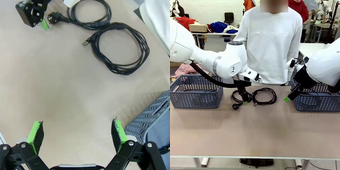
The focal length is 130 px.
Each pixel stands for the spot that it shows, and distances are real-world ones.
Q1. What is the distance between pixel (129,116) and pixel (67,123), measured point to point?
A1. Looks like 17.0 centimetres.

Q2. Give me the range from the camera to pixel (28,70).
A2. Around 33.4 centimetres.

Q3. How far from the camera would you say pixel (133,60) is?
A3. Looks like 36.9 centimetres.

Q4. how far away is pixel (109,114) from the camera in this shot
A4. Roughly 33.2 centimetres from the viewpoint.

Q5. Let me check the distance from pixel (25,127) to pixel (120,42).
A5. Looks like 37.2 centimetres.

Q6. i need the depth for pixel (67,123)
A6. Roughly 31.8 centimetres from the viewpoint.

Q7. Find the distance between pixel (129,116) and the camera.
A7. 33.6 centimetres.

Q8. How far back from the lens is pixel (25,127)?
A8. Close to 30.4 centimetres.

